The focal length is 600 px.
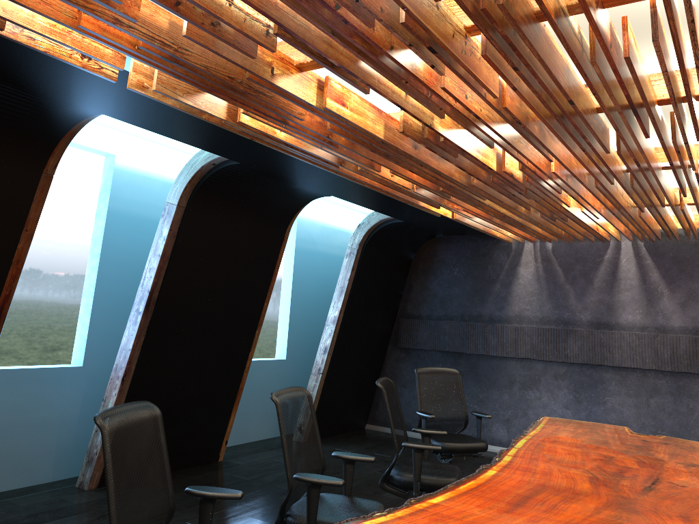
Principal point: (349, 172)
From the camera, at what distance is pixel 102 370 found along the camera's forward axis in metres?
6.26

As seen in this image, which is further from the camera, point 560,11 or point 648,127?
point 648,127

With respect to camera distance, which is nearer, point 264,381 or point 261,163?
point 261,163

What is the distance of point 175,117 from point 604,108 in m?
2.88

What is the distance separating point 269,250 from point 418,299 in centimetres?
351

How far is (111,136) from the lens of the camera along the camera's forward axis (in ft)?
21.6

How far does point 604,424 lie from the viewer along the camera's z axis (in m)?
5.96

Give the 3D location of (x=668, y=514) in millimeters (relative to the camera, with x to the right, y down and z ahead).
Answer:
(1631, 1748, 3060)

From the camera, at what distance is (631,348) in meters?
7.76

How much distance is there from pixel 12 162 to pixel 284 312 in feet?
17.3

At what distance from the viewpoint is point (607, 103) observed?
338cm

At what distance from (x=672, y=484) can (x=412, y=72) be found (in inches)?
119

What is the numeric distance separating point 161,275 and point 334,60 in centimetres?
366

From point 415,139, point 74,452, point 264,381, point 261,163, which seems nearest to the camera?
point 415,139

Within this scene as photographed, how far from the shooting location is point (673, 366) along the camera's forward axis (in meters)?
7.47

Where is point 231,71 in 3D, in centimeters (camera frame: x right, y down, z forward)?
(-66, -56, 331)

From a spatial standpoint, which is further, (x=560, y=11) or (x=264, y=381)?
(x=264, y=381)

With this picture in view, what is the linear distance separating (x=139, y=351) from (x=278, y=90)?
353cm

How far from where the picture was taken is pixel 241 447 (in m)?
7.69

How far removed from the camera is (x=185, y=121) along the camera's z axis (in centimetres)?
443

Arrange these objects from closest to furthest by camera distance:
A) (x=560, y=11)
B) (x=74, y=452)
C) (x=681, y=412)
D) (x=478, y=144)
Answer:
1. (x=560, y=11)
2. (x=478, y=144)
3. (x=74, y=452)
4. (x=681, y=412)

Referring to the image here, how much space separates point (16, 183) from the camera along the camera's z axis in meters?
4.49

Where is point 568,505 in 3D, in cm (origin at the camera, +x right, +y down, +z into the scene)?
(114, 173, 311)
